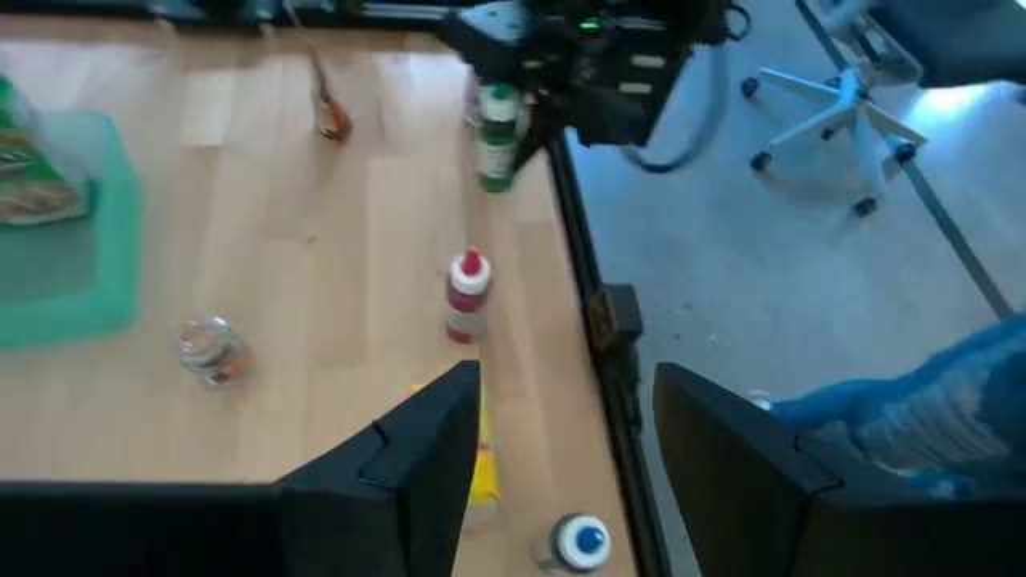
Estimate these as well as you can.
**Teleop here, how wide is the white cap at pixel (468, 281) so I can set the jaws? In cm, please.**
I'd put it at 3.2 cm.

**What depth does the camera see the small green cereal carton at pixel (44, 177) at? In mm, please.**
The small green cereal carton at pixel (44, 177) sits about 408 mm away.

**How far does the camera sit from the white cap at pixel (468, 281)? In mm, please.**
About 370 mm from the camera.

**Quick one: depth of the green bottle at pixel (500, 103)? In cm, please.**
The camera is 40.7 cm from the green bottle at pixel (500, 103).

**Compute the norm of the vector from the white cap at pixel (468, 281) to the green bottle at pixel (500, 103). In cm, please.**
Looks like 14.7 cm.

